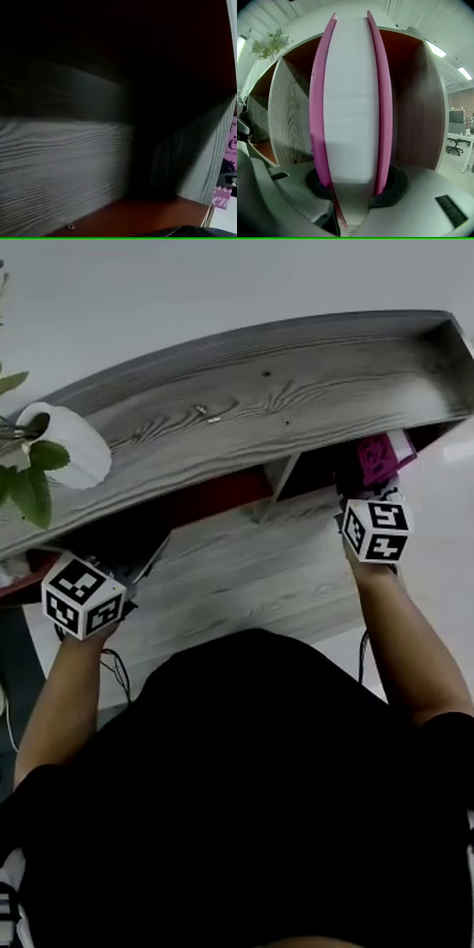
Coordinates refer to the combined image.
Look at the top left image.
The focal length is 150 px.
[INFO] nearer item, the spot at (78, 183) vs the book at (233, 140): The spot at (78, 183)
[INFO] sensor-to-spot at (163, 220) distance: 17.4 cm
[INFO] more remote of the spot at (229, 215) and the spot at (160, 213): The spot at (229, 215)
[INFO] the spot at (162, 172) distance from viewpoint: 27.0 cm
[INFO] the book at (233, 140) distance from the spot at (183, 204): 20.5 cm
